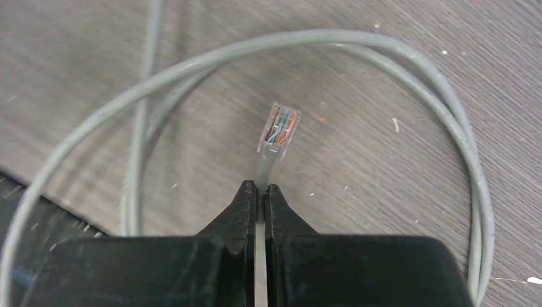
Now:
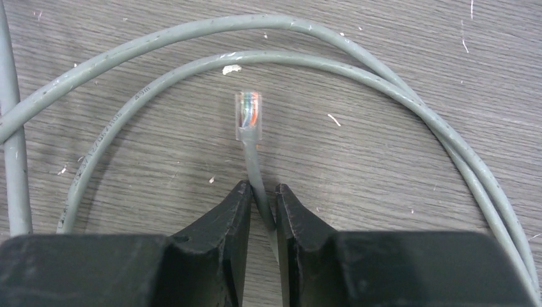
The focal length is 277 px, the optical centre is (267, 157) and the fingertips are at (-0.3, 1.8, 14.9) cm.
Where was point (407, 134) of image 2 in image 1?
[448, 162]
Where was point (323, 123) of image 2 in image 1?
[385, 123]
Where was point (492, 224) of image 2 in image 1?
[472, 256]
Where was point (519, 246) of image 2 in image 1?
[481, 276]
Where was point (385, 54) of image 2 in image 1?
[472, 87]
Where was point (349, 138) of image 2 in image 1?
[399, 145]
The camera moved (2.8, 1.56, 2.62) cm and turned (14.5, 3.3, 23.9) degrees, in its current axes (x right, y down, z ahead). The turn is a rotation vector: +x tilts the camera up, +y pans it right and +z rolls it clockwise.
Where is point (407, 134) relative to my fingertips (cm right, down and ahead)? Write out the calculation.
Same point in image 1: (448, 162)
Lens distortion: small
With the camera's turn undone = (448, 162) rotated by (-14.5, -3.3, -23.9) degrees = (428, 161)
Disparity in y = 161 − 134 = 27 px
Pixels from centre = 161 − 157 = 4 px
Depth = (focal length × move down − pixels from centre × move ahead) / disparity = (277 × 1.56 − 4 × 2.62) / 27 = (432.12 − 10.48) / 27 = 421.64 / 27 = 15.6 cm
Right of the camera = (x − centre x) × depth / focal length = (407 − 267) × 15.6 / 277 = 7.9 cm
Down from the camera = (y − centre y) × depth / focal length = (134 − 157) × 15.6 / 277 = -1.3 cm
Offset = (right, down, depth) − fingertips = (7.9, -1.3, 15.6) − (-0.3, 1.8, 14.9) = (8.2, -3.1, 0.7) cm
Between the fingers? no
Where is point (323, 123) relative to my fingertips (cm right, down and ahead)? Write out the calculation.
Same point in image 1: (385, 123)
Lens distortion: small
With the camera's turn undone = (385, 123) rotated by (-14.5, -3.3, -23.9) degrees = (356, 151)
Disparity in x = 356 − 323 = 33 px
Pixels from centre = 356 − 267 = 89 px
Depth = (focal length × move right − pixels from centre × move ahead) / disparity = (277 × 2.8 − 89 × 2.62) / 33 = (775.6 − 233.18) / 33 = 542.42 / 33 = 16.4 cm
Right of the camera = (x − centre x) × depth / focal length = (323 − 267) × 16.4 / 277 = 3.3 cm
Down from the camera = (y − centre y) × depth / focal length = (123 − 157) × 16.4 / 277 = -2.0 cm
Offset = (right, down, depth) − fingertips = (3.3, -2.0, 16.4) − (-0.3, 1.8, 14.9) = (3.6, -3.8, 1.5) cm
Between the fingers? no
